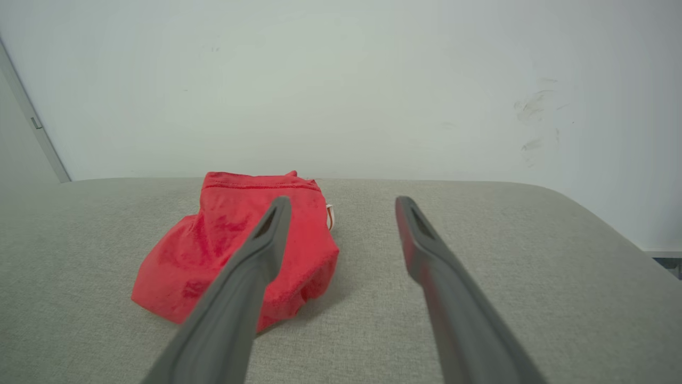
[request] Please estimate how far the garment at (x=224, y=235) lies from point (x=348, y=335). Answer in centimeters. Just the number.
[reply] 14.4
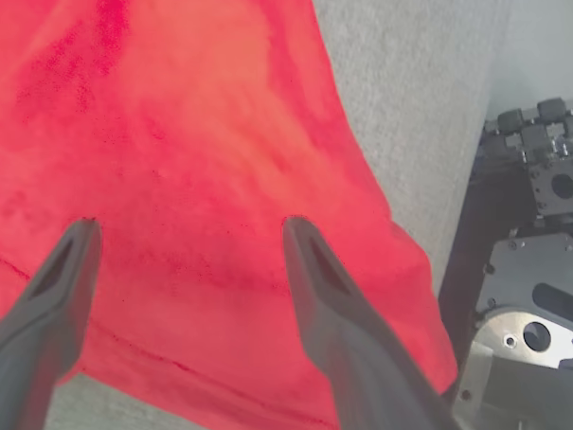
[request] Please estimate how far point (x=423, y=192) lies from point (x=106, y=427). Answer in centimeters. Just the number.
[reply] 17.2
